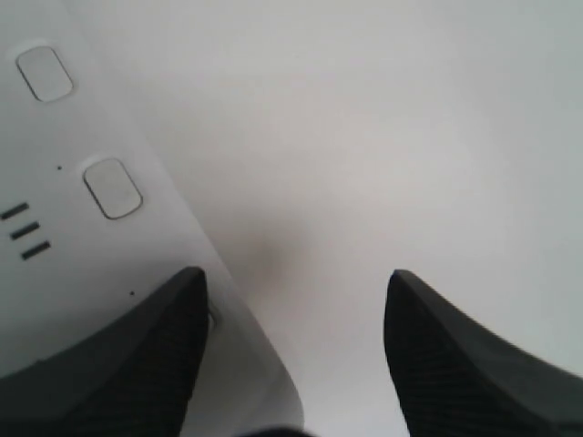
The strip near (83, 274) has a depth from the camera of 5 inches.
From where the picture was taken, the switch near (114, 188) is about 5 inches away.
